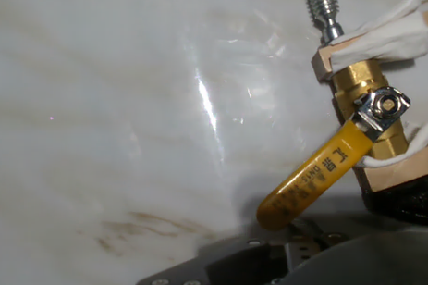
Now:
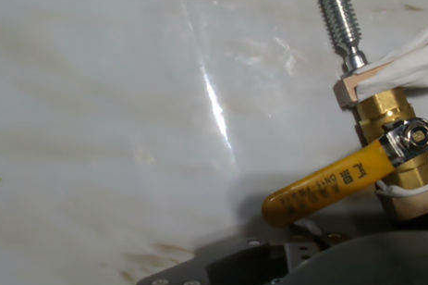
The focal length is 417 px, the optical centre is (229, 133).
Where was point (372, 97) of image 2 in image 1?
[347, 68]
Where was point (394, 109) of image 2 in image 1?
[368, 80]
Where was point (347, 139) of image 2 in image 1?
[325, 116]
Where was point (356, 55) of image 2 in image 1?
[333, 26]
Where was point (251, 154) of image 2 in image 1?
[229, 126]
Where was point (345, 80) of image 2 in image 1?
[320, 50]
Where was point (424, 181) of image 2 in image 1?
[396, 152]
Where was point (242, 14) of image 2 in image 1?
out of view
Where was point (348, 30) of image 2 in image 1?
[326, 2]
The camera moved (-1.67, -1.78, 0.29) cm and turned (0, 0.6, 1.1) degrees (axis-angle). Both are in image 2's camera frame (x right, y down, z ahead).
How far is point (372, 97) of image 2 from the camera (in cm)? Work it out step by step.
Same point in image 1: (347, 68)
Lens distortion: small
With the camera's turn undone = (347, 68) rotated by (0, -0.6, -1.1) degrees = (341, 66)
Shift in x = 341 − 372 = -31 px
Pixels from centre = 341 − 229 = 112 px
Depth = (focal length × move right − pixels from centre × move ahead) ÷ shift = (417 × (-1.67) − 112 × 0.29) ÷ (-31) = (-696.39 − 32.48) ÷ (-31) = -728.87 ÷ (-31) = 23.5 cm
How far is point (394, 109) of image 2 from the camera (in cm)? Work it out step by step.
Same point in image 1: (368, 80)
Lens distortion: small
With the camera's turn undone = (368, 80) rotated by (0, -0.6, -1.1) degrees = (362, 78)
Shift in x = 362 − 394 = -32 px
Pixels from centre = 362 − 229 = 133 px
Depth = (focal length × move right − pixels from centre × move ahead) ÷ shift = (417 × (-1.67) − 133 × 0.29) ÷ (-32) = (-696.39 − 38.57) ÷ (-32) = -734.96 ÷ (-32) = 23.0 cm
